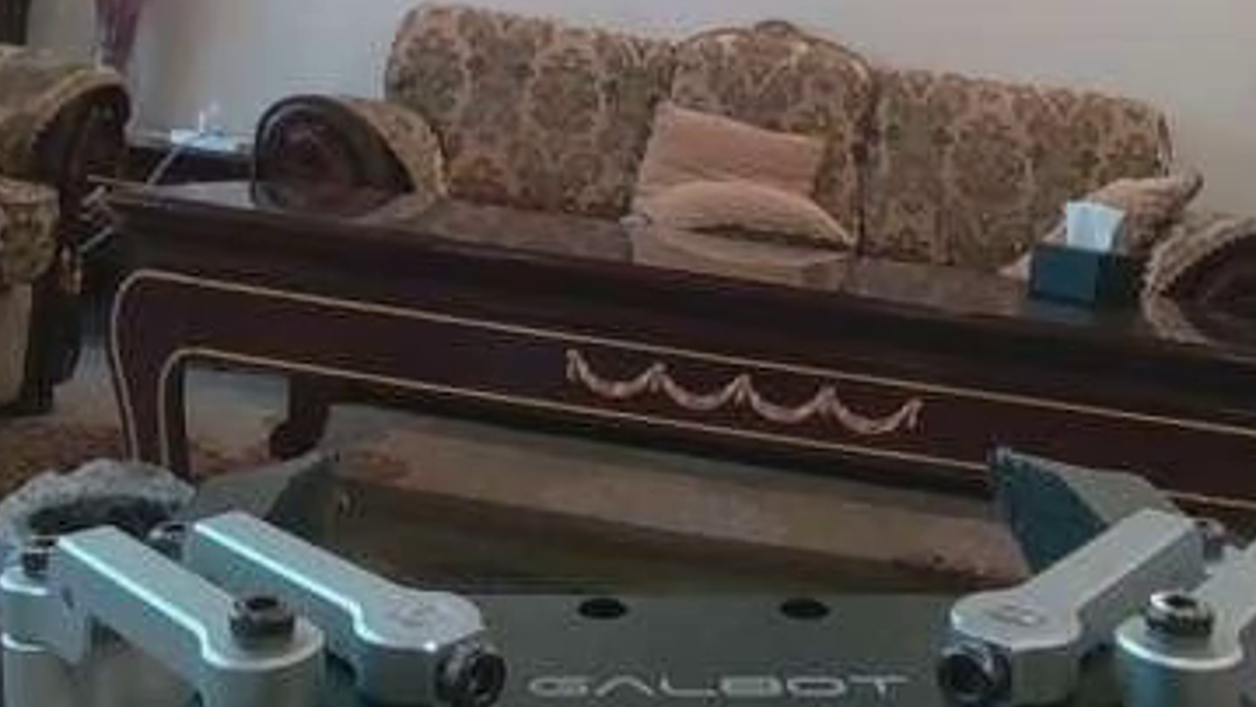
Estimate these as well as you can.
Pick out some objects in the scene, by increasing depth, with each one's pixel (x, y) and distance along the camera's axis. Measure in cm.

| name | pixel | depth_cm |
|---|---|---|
| tissue box | [1065, 274] | 206.9 |
| pink pillow | [746, 208] | 299.2 |
| wooden side table | [152, 155] | 315.2 |
| pink pillow | [687, 145] | 350.1 |

